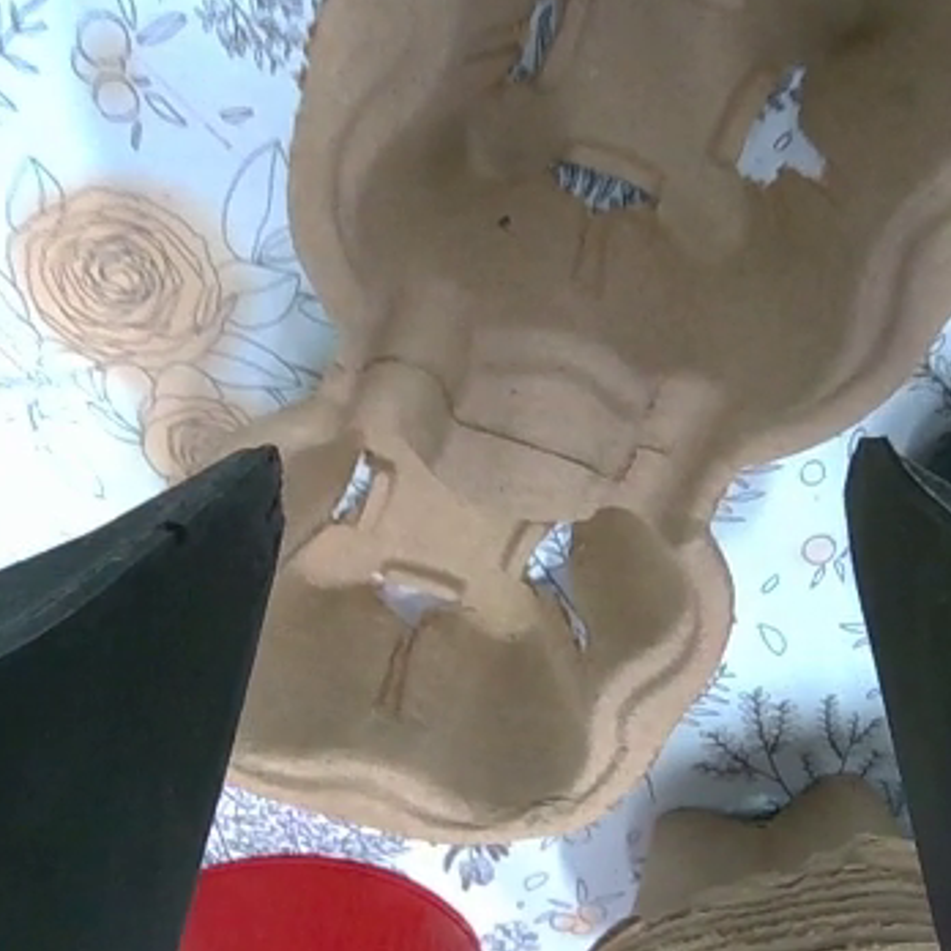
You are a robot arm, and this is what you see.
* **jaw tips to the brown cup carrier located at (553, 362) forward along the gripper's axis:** 28 millimeters
